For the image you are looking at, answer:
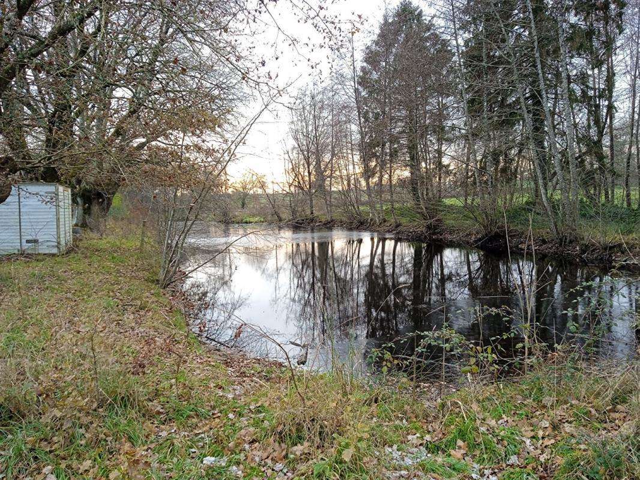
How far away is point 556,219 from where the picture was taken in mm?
14102

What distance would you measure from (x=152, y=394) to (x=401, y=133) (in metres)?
16.3

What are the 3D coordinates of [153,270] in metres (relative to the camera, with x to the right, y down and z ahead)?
(-5.22, 0.97, 11.16)

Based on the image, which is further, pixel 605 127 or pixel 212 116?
pixel 605 127

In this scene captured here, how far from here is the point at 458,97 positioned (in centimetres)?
1733

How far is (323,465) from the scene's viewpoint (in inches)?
108

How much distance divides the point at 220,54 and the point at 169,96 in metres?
1.81

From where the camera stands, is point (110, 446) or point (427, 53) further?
point (427, 53)

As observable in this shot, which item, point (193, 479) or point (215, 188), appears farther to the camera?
point (215, 188)

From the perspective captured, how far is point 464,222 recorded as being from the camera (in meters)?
19.1

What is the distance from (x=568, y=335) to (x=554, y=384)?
367 cm

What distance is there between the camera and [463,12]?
48.3ft

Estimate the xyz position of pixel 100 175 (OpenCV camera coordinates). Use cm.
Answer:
(-461, -136, 748)

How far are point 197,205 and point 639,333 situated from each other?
9.97 metres

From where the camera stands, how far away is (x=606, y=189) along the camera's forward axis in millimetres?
14516

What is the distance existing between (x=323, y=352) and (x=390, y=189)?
19564 millimetres

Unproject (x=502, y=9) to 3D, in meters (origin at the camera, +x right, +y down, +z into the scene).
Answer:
(7.20, -9.12, 14.06)

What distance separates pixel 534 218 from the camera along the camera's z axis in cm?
1519

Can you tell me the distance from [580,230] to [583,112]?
611 centimetres

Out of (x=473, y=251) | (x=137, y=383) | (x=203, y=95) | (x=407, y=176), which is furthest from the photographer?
(x=407, y=176)

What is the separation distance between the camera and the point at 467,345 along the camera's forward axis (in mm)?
6605

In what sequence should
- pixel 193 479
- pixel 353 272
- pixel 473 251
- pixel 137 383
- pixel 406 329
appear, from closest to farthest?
pixel 193 479 < pixel 137 383 < pixel 406 329 < pixel 353 272 < pixel 473 251

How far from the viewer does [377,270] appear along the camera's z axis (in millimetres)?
14438
